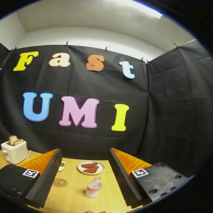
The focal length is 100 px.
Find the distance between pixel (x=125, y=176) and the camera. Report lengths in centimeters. about 6.8 cm
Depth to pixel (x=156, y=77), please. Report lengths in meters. about 1.084 m
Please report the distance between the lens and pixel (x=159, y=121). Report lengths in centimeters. about 92.3 cm
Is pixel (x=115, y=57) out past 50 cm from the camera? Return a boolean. true
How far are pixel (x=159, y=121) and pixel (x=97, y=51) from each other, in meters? about 1.161 m
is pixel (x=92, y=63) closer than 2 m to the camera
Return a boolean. true
